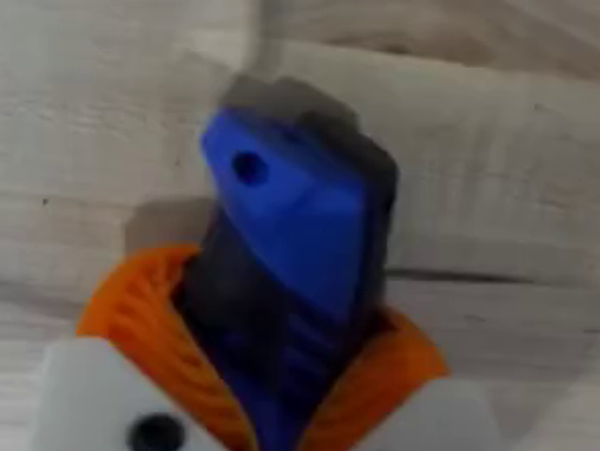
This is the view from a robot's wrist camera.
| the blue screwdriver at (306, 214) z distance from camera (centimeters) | 16.4 |
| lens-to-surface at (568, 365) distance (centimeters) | 22.5 |
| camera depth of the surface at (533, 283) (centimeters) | 20.9 |
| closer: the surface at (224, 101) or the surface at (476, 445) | surface at (476, 445) |
